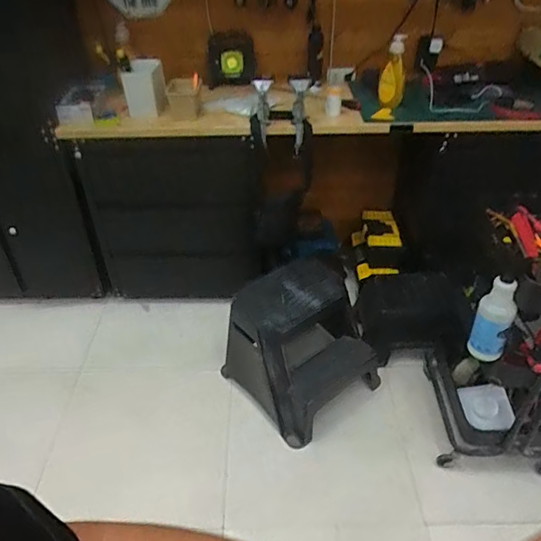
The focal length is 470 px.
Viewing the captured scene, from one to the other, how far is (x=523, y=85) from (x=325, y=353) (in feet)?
4.12

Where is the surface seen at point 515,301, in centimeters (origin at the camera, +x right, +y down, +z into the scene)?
(59.2, 7.5, 115.0)

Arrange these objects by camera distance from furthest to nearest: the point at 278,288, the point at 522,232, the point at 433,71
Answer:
the point at 433,71
the point at 278,288
the point at 522,232

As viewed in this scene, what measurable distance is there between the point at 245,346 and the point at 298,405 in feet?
0.91

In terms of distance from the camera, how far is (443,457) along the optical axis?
155.9 cm

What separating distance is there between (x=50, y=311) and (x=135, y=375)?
1.917 feet

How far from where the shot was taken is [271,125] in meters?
1.59

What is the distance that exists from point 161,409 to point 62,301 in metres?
0.79

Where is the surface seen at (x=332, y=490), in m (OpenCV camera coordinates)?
(0.211, 0.752, 1.622)

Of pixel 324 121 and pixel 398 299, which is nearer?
pixel 324 121

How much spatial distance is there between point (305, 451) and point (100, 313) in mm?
1181

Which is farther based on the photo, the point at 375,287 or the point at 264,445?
the point at 375,287

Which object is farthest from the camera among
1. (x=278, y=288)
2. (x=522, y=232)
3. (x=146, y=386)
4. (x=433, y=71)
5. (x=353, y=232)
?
(x=353, y=232)

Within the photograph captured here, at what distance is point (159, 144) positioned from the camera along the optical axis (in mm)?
1756

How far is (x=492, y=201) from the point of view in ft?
5.95

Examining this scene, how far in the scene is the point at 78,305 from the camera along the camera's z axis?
2.30 meters

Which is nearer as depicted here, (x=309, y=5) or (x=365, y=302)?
(x=309, y=5)

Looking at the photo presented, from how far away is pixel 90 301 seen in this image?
7.556ft

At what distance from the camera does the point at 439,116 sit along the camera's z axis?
172.4 cm

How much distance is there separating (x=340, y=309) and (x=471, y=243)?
555 mm

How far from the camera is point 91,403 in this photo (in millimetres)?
2090

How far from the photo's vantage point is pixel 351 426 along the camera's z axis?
166.4 centimetres

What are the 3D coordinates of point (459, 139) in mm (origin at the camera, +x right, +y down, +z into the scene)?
(662, -457, 1665)
